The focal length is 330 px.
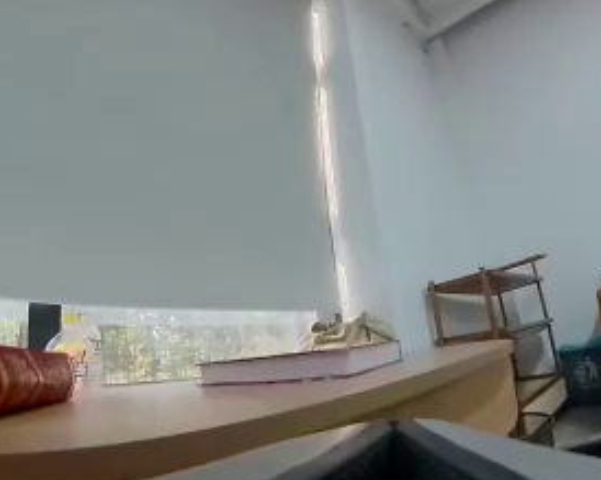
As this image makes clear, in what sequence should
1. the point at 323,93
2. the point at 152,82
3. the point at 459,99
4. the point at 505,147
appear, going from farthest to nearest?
the point at 459,99, the point at 505,147, the point at 323,93, the point at 152,82

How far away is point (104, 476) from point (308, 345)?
3.068 feet

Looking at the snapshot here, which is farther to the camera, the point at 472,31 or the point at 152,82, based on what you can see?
the point at 472,31

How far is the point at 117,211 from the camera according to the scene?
2.761 feet

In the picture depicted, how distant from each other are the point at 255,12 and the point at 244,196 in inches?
38.90

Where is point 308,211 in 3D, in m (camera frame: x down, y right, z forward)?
(-0.110, 0.028, 1.280)

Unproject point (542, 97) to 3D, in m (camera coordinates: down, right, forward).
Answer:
(-0.927, 1.441, 1.610)

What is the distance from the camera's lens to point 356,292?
119.6 cm

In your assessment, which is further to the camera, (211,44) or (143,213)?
(211,44)

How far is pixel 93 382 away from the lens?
58.3cm

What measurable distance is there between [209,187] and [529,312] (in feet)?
5.480

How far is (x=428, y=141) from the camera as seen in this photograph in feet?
5.710

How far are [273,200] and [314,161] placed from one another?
0.326 metres

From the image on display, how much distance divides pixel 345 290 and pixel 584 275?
129.6 centimetres

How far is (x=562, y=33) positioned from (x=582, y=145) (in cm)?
84.9

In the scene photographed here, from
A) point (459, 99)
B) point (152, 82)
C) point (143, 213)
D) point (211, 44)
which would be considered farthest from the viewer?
point (459, 99)

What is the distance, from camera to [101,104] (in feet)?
2.906

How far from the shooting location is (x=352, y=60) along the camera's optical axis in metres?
1.447

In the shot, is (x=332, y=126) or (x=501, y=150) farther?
(x=501, y=150)

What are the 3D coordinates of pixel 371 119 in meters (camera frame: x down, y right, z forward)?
(-0.530, 0.293, 1.379)

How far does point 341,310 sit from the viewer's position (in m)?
1.224

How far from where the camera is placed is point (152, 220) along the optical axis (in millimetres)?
896

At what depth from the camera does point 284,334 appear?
1.054m
